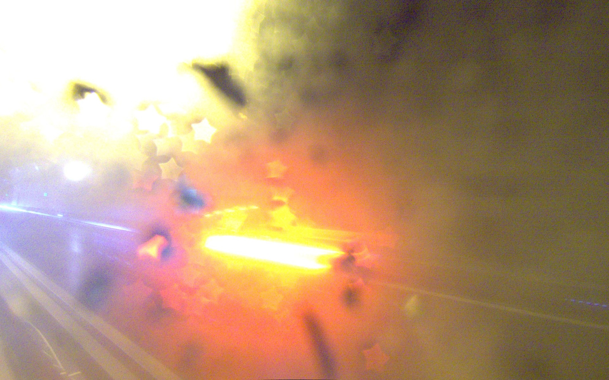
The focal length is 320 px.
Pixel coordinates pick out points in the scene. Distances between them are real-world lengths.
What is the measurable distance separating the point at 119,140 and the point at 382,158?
1428 cm

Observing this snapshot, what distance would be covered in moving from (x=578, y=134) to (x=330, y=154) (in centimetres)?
459

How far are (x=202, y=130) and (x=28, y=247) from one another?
6.04 m

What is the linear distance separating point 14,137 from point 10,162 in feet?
54.5

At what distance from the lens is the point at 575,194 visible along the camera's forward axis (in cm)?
502

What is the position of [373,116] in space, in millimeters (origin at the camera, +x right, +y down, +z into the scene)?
(1620, -1537, 6917)

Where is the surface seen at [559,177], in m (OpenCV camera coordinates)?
(4.08, -0.17, 4.97)

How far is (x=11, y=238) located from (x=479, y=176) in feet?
46.7

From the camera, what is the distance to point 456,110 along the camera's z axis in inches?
231

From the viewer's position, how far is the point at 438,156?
20.0 feet

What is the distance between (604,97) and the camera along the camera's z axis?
4.56 m

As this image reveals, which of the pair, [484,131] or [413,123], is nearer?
[484,131]

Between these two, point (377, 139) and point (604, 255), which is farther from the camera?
point (377, 139)

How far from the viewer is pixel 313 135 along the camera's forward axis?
8.03 meters

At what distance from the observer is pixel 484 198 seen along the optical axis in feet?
18.3

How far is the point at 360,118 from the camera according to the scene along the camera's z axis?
7.10 m

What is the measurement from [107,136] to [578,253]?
18.9 m

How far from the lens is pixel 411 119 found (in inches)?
253

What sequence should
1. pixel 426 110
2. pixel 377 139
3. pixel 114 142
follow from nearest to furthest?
pixel 426 110 < pixel 377 139 < pixel 114 142

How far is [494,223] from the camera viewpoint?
545 cm

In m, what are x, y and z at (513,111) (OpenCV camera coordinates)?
(3.55, -1.24, 5.25)

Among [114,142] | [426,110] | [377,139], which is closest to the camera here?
[426,110]

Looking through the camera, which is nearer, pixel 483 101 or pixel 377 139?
pixel 483 101
